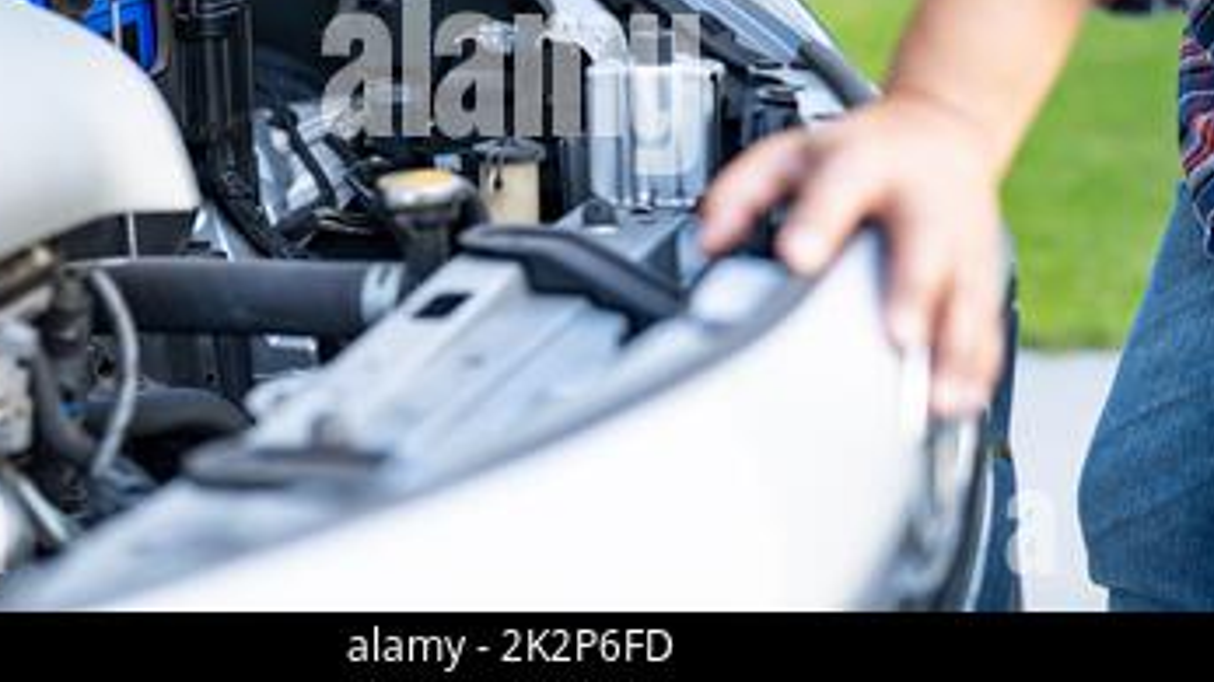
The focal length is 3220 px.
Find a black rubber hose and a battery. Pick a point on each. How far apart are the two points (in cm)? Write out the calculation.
Black rubber hose: pixel (257, 299), depth ~ 237.2 cm
Battery: pixel (103, 5), depth ~ 260.7 cm
Offset in the image plane ~ 26.6 cm
Depth offset = 260.7 - 237.2 = 23.5 cm
Distance = sqrt(offset in the image plane**2 + depth offset**2) = sqrt(26.6**2 + 23.5**2) = 35.5 cm
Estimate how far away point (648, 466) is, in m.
1.937
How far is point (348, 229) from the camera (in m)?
2.850
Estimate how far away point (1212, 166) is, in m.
2.522
